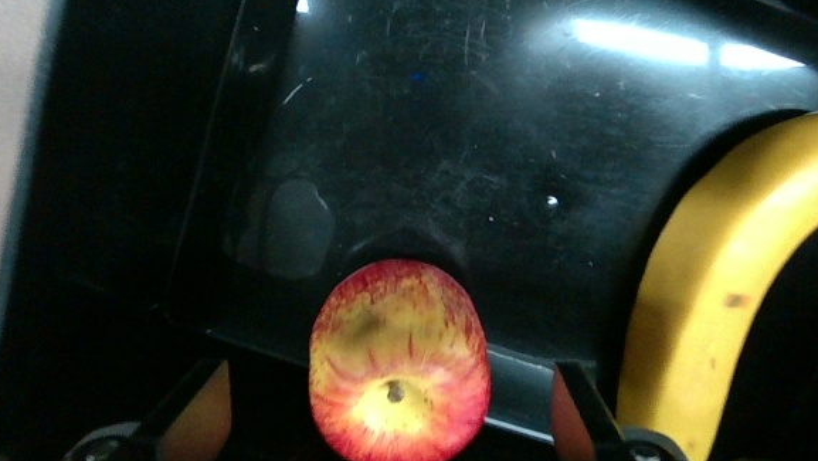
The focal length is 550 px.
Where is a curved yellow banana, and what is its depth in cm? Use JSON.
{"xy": [737, 227], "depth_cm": 20.0}
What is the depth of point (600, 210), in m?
0.239
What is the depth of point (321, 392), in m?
0.189
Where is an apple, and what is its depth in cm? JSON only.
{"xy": [400, 369], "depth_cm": 18.4}
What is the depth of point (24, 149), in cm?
13.6
